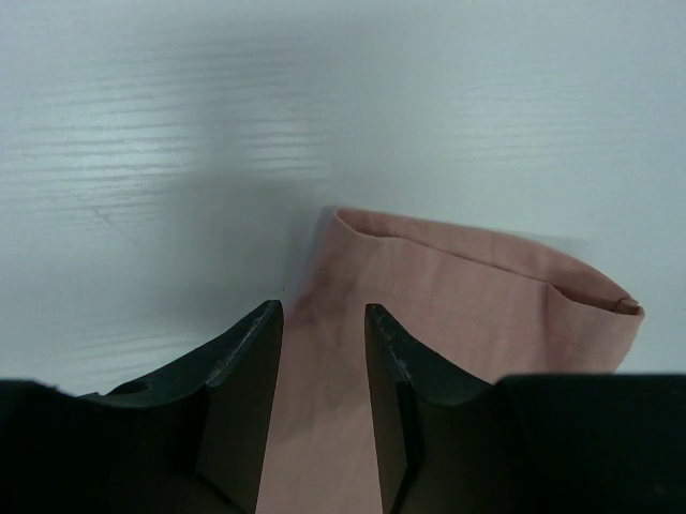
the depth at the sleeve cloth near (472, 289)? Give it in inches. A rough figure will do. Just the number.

7

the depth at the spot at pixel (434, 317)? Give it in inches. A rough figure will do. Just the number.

7

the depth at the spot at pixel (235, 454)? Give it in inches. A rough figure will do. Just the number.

3

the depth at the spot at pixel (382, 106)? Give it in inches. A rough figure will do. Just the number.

6

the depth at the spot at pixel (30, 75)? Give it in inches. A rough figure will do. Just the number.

5

